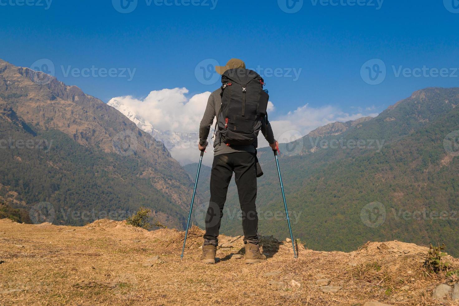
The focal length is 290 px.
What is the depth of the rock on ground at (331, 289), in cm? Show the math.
Edges: (320, 288), (341, 288)
Actual size ≈ 25.6 cm
Size in the image = 341 - 320 = 21 px
Depth = focal length * actual size / size in the image = 290 * 25.6 / 21 = 353.5 cm
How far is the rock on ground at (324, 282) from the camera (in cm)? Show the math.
Edges: (315, 282), (330, 282)
Actual size ≈ 19.2 cm
Size in the image = 330 - 315 = 15 px
Depth = focal length * actual size / size in the image = 290 * 19.2 / 15 = 371.2 cm
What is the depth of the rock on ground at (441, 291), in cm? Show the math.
Edges: (432, 291), (451, 291)
Actual size ≈ 17.1 cm
Size in the image = 451 - 432 = 19 px
Depth = focal length * actual size / size in the image = 290 * 17.1 / 19 = 261.0 cm
